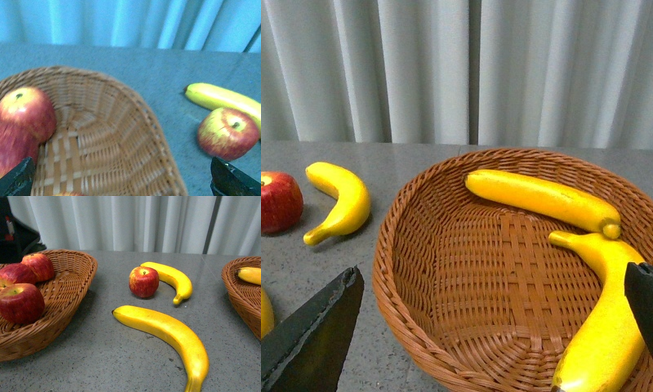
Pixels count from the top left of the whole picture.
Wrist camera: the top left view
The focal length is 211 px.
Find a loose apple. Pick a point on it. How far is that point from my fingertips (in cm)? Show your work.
Where the fingertips would meet: pixel (118, 160), depth ≈ 10.2 cm
Loose apple: pixel (227, 134), depth ≈ 26.1 cm
Forward = object depth - fingertip depth = 26.1 - 10.2 = 15.9 cm
Right of the fingertips ≈ 15.0 cm
Down from the fingertips ≈ 0.1 cm
Distance = √(forward² + right² + down²) = √(15.9² + 15.0² + 0.1²) = 21.9 cm
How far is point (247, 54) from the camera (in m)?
0.53
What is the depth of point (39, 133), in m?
0.25
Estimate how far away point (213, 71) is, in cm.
46.2
